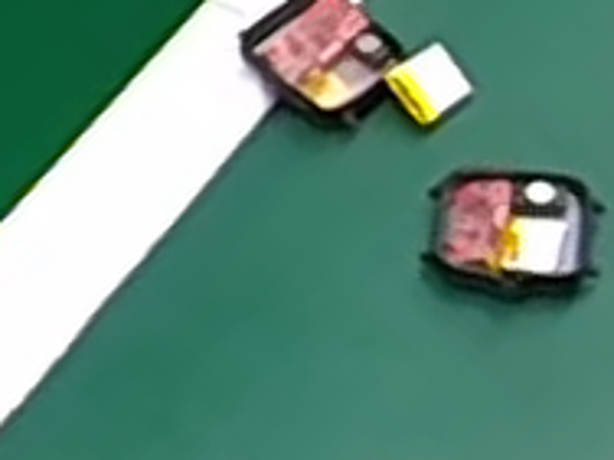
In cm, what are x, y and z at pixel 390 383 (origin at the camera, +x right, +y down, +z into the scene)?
(2.2, 4.0, 53.0)

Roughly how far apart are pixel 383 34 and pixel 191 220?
0.266ft

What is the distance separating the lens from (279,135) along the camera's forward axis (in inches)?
22.81

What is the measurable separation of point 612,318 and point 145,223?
0.132 meters

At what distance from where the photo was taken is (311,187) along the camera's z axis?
56.9cm

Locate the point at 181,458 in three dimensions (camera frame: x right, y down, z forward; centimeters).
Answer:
(-3.2, 5.9, 52.6)

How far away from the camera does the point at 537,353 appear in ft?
1.759

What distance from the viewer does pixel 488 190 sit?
55.4 centimetres

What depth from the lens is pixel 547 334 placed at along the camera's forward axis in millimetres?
540

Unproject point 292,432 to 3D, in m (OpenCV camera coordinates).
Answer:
(-0.004, 0.052, 0.526)

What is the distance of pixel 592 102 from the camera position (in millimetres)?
570

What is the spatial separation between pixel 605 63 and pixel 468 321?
0.307 feet

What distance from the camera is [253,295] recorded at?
0.549m

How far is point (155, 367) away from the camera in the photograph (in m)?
0.541

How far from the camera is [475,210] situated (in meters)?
0.553

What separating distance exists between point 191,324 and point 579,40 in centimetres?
14.3
